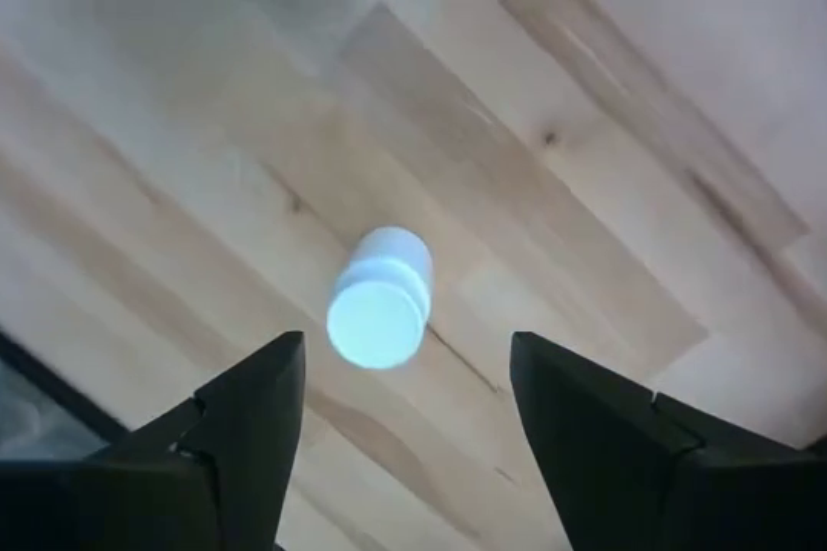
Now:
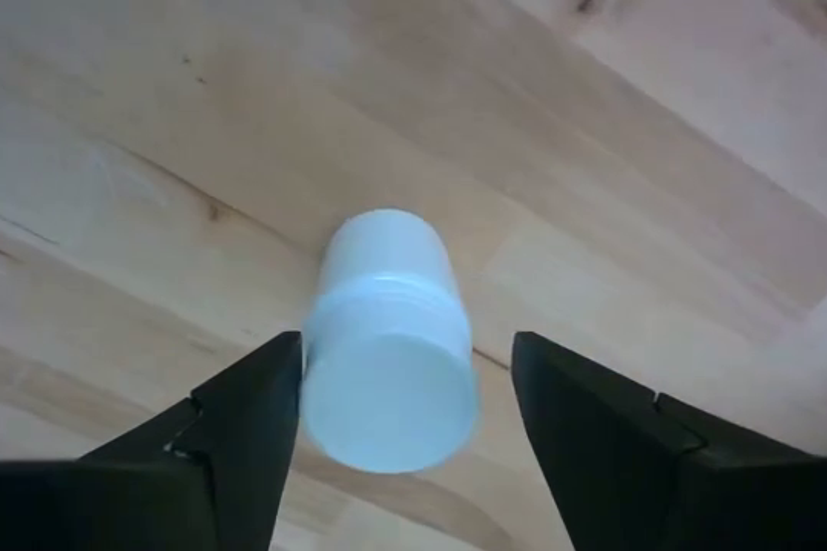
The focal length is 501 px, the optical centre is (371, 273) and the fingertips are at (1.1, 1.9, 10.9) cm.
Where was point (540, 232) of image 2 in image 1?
[497, 268]
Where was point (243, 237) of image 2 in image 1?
[309, 226]
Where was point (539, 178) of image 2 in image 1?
[503, 234]
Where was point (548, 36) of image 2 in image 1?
[525, 151]
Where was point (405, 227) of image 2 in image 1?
[411, 242]
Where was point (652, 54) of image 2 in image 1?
[587, 178]
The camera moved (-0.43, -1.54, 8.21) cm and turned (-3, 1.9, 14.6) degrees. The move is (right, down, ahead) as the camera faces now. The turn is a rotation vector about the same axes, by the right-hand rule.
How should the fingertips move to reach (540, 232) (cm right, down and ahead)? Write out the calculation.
Same point in image 1: (497, 268)
Lens distortion: small
Without the rotation = (497, 268) rotated by (3, -1.9, -14.6) degrees = (471, 213)
Disparity in x = 471 − 540 = -69 px
Pixels from centre = 471 − 371 = 100 px
Depth = (focal length × move right − pixels from centre × move ahead) / disparity = (501 × (-0.43) − 100 × 8.21) / (-69) = (-215.43 − 821) / (-69) = -1036.43 / (-69) = 15.0 cm
Right of the camera = (x − centre x) × depth / focal length = (540 − 371) × 15.0 / 501 = 5.1 cm
Down from the camera = (y − centre y) × depth / focal length = (232 − 273) × 15.0 / 501 = -1.2 cm
From the fingertips = (right, down, depth) − fingertips = (5.1, -1.2, 15.0) − (1.1, 1.9, 10.9) = (4.0, -3.1, 4.1) cm
Would the fingertips close on that exact spot? no
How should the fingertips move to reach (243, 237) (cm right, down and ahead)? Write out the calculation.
Same point in image 1: (309, 226)
Lens distortion: small
Without the rotation = (309, 226) rotated by (3, -1.9, -14.6) degrees = (279, 219)
Disparity in x = 279 − 243 = 36 px
Pixels from centre = 279 − 371 = -92 px
Depth = (focal length × move right − pixels from centre × move ahead) / disparity = (501 × (-0.43) − (-92) × 8.21) / 36 = (-215.43 − (-755.32)) / 36 = 539.89 / 36 = 15.0 cm
Right of the camera = (x − centre x) × depth / focal length = (243 − 371) × 15.0 / 501 = -3.8 cm
Down from the camera = (y − centre y) × depth / focal length = (237 − 273) × 15.0 / 501 = -1.1 cm
From the fingertips = (right, down, depth) − fingertips = (-3.8, -1.1, 15.0) − (1.1, 1.9, 10.9) = (-4.9, -3.0, 4.1) cm
Would the fingertips close on that exact spot? no
